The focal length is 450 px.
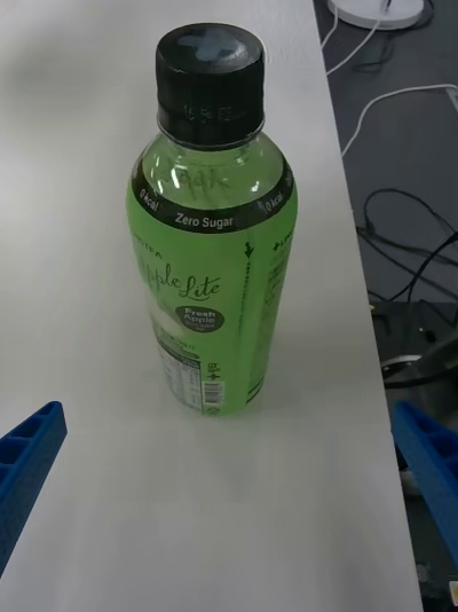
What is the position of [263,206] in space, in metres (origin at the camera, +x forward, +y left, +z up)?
(0.145, -0.011, 0.032)

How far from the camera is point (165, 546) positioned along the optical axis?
0.240 metres

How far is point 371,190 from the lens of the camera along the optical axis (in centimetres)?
150.1

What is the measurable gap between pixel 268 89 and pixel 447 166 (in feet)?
4.394

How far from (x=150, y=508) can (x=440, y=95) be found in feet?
6.747

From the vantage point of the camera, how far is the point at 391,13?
208.3 centimetres

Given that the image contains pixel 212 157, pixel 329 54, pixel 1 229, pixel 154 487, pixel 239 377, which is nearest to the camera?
pixel 212 157

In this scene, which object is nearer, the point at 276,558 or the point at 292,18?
the point at 276,558

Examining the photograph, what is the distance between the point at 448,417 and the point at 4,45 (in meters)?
0.725

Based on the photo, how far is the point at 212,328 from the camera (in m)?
0.185

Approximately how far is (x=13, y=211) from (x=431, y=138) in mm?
1689

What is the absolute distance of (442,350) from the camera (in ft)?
2.072

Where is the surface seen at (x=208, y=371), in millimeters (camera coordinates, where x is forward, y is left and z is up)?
(222, 10, -32)

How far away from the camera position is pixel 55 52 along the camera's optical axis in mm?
511

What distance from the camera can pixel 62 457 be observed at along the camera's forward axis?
263 millimetres

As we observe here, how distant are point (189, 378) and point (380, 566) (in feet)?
0.458

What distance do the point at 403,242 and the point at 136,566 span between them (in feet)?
4.346

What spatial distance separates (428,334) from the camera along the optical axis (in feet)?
3.081

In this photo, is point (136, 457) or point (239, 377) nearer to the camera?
point (239, 377)

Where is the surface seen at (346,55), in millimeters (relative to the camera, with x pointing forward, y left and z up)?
(1965, -530, 1129)

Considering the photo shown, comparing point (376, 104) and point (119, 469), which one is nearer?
point (119, 469)

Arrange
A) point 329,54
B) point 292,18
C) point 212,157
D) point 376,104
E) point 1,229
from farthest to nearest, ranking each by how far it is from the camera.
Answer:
point 329,54
point 376,104
point 292,18
point 1,229
point 212,157

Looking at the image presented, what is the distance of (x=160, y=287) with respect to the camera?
6.77 inches
